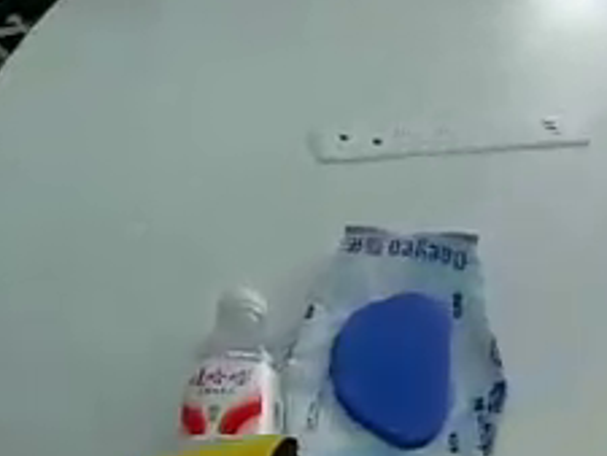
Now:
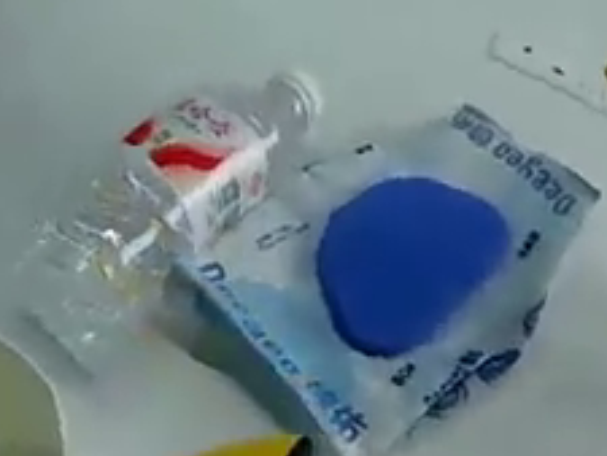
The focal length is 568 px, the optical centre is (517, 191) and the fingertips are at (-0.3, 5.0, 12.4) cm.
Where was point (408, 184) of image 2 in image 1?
[357, 318]
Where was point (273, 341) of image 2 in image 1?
out of view
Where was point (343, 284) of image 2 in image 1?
[374, 413]
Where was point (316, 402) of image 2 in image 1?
out of view
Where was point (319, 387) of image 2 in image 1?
out of view
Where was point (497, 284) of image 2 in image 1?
[457, 343]
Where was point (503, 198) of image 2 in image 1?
[418, 282]
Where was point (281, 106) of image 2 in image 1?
[244, 325]
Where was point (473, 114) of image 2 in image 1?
[357, 232]
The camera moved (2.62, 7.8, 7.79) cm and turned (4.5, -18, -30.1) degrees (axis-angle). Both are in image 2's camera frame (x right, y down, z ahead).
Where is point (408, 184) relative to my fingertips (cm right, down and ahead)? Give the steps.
Match in image 1: (357, 318)
Lens distortion: small
Corrected for the turn = (357, 318) rotated by (-4.5, 18, 30.1) degrees = (479, 306)
Disparity in y = 306 - 184 = 122 px
Pixels from centre = 306 - 191 = 115 px
Depth = (focal length · move down - pixels from centre · move ahead) / disparity = (568 · 7.8 - 115 · 7.79) / 122 = (4430.4 - 895.85) / 122 = 3534.55 / 122 = 29.0 cm
Right of the camera = (x - centre x) · depth / focal length = (408 - 517) · 29.0 / 568 = -5.6 cm
Down from the camera = (y - centre y) · depth / focal length = (184 - 191) · 29.0 / 568 = -0.4 cm
Offset = (right, down, depth) - fingertips = (-5.6, -0.4, 29.0) - (-0.3, 5.0, 12.4) = (-5.3, -5.4, 16.6) cm
Would the fingertips close on that exact spot? no
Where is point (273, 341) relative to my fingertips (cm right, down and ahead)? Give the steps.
Match in image 1: out of view, so can't triangulate
Depth by eye ≈ 19.9 cm
Right of the camera ≈ -9.4 cm
Down from the camera ≈ 5.8 cm
Offset = (right, down, depth) - fingertips = (-9.4, 5.8, 19.9) - (-0.3, 5.0, 12.4) = (-9.1, 0.8, 7.5) cm
Would the fingertips close on that exact spot? no
